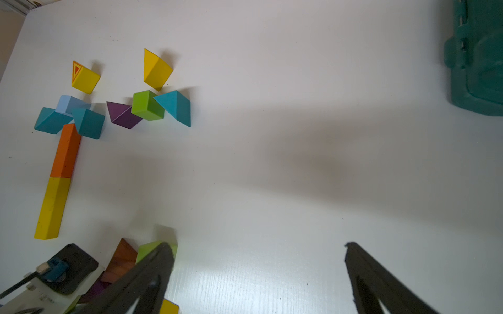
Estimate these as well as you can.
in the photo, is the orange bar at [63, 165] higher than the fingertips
yes

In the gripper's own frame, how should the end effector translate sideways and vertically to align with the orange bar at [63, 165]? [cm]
left 31.9 centimetres, down 5.8 centimetres

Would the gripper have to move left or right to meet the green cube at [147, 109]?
left

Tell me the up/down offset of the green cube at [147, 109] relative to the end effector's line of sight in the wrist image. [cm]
up 3.1 centimetres

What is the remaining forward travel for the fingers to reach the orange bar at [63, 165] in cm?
19.1 centimetres

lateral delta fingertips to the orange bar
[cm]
left 31.9 centimetres

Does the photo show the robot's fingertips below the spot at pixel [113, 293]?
no

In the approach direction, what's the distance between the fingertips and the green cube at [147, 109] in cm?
18.5 centimetres

